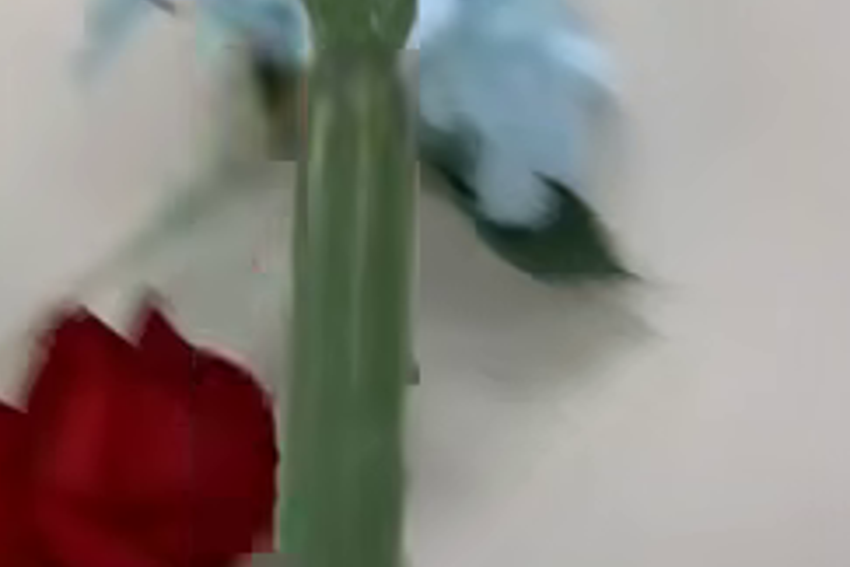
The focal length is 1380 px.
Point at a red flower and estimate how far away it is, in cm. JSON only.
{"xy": [138, 495], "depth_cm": 32.8}
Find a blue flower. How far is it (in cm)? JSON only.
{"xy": [501, 57], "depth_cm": 37.5}
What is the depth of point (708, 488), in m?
0.33
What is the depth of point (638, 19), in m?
0.43
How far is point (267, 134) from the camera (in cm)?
47.1
